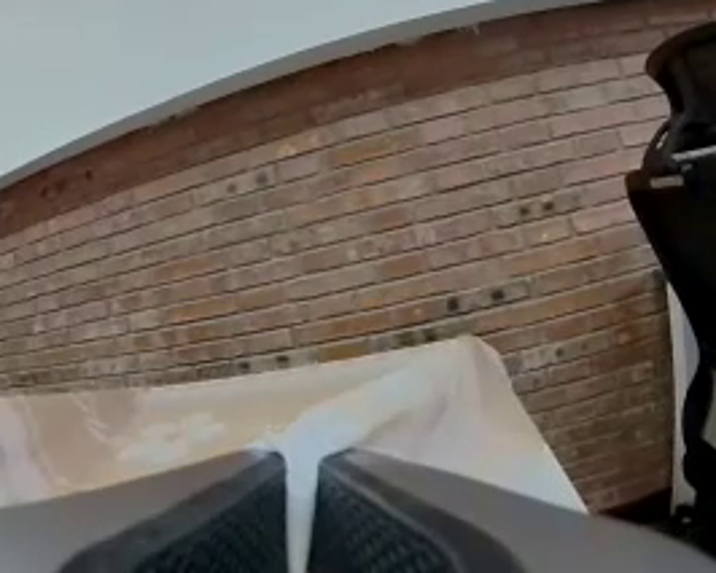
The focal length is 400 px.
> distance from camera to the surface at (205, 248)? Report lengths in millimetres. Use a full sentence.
Looking through the camera, the surface at (205, 248) is about 1074mm away.
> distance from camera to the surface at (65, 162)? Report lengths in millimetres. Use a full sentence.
Looking through the camera, the surface at (65, 162) is about 1070mm away.
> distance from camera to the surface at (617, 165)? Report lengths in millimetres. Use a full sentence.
Looking through the camera, the surface at (617, 165) is about 965mm away.
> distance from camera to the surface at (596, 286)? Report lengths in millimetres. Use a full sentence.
Looking through the camera, the surface at (596, 286) is about 1013mm away.
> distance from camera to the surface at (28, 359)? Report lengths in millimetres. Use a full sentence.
Looking through the camera, the surface at (28, 359) is about 1188mm away.
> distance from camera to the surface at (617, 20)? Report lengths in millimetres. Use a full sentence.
Looking through the camera, the surface at (617, 20) is about 903mm away.
